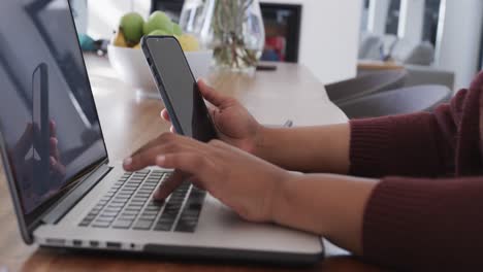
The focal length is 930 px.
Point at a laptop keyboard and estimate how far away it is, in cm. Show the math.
Location: (143, 207)
Endpoints: (91, 209), (202, 203)
Apparent size = sqrt((202 - 91)^2 + (209 - 203)^2) = 111 px
Physical size ≈ 12.7 cm
Depth = focal length * physical size / apparent size = 930 * 12.7 / 111 = 106.4 cm
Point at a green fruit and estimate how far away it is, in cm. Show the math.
Location: (132, 27)
Endpoints: (131, 12), (133, 44)
Apparent size = sqrt((133 - 131)^2 + (44 - 12)^2) = 32 px
Physical size ≈ 7.0 cm
Depth = focal length * physical size / apparent size = 930 * 7.0 / 32 = 203.4 cm
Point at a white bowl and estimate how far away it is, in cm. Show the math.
Location: (141, 71)
Endpoints: (114, 68), (210, 65)
Apparent size = sqrt((210 - 114)^2 + (68 - 65)^2) = 96 px
Physical size ≈ 20.1 cm
Depth = focal length * physical size / apparent size = 930 * 20.1 / 96 = 194.7 cm
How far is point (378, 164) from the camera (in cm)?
139.3
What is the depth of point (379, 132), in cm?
141.1
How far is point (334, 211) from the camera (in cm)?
102.4
